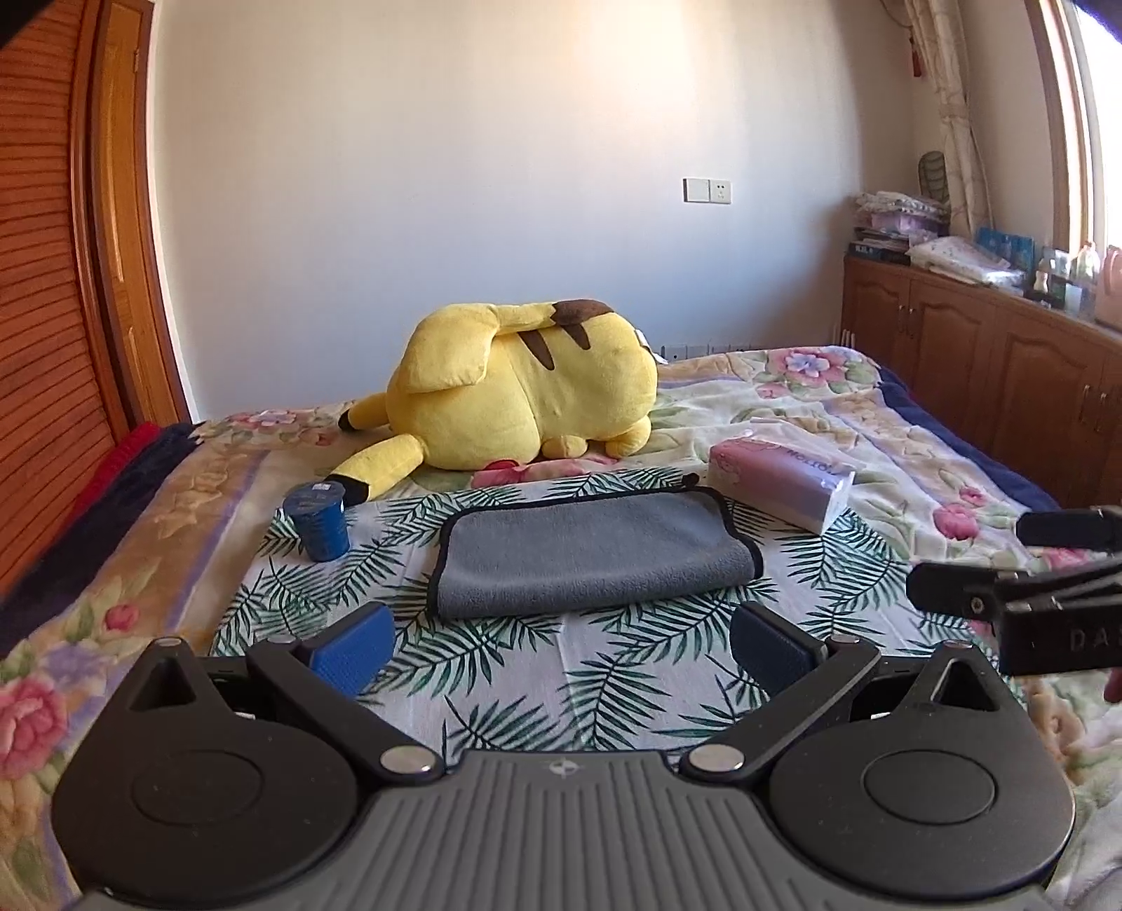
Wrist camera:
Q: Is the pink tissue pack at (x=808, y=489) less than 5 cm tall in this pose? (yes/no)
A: No
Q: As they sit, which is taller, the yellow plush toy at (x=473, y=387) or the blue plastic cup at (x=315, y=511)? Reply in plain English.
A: The one that's taller is the yellow plush toy.
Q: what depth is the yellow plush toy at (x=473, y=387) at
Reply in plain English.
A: Along the camera's viewing axis, the yellow plush toy at (x=473, y=387) is 64.2 cm out.
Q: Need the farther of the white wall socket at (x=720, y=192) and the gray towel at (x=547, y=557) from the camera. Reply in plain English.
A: Of the white wall socket at (x=720, y=192) and the gray towel at (x=547, y=557), the more distant from the viewpoint is the white wall socket.
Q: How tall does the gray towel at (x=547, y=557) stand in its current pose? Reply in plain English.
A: In this pose, the height of the gray towel at (x=547, y=557) is 2.9 cm.
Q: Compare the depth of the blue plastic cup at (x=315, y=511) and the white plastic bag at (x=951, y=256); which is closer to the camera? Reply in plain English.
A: Comparing how far the blue plastic cup at (x=315, y=511) and the white plastic bag at (x=951, y=256) are from the camera, the nearer is the blue plastic cup.
